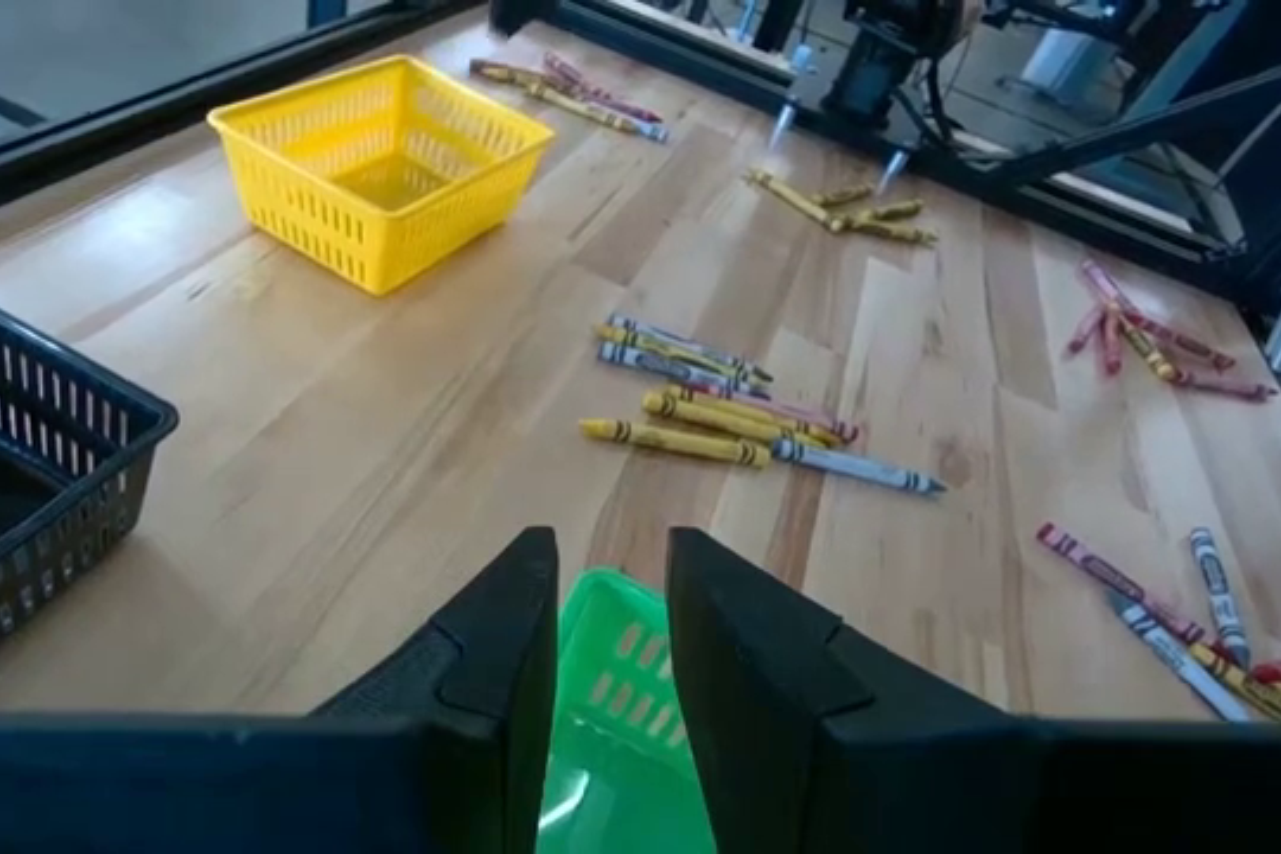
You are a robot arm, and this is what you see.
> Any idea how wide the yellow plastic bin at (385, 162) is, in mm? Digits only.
136
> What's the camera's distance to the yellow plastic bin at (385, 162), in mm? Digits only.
468
